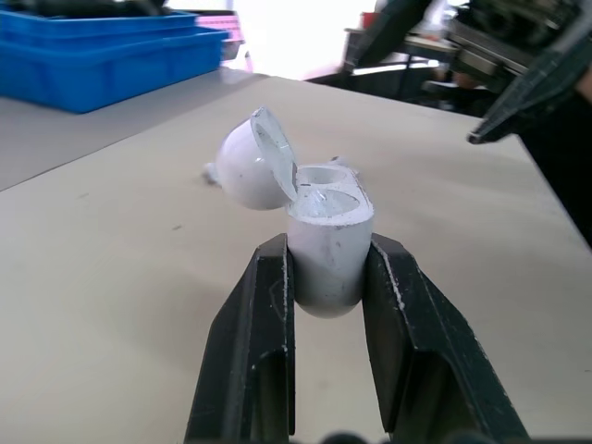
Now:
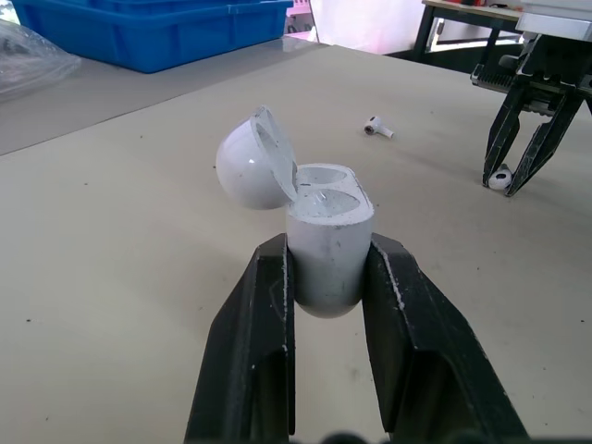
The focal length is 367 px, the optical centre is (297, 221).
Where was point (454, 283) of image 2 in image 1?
hidden
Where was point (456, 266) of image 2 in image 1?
hidden
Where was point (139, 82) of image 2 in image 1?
[72, 125]
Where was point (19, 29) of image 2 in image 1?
out of view
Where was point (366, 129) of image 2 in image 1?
hidden
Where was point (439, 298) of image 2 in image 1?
on the gripper
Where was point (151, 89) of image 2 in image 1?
[87, 132]
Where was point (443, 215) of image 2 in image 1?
[424, 256]
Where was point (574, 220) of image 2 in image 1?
[537, 248]
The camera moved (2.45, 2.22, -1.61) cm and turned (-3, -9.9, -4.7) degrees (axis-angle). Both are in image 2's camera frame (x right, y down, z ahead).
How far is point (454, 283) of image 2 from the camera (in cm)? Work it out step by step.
In image 1: hidden, so can't triangulate
Estimated depth ≈ 18.1 cm
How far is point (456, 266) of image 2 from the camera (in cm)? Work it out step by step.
In image 1: hidden, so can't triangulate
Estimated depth ≈ 19.1 cm
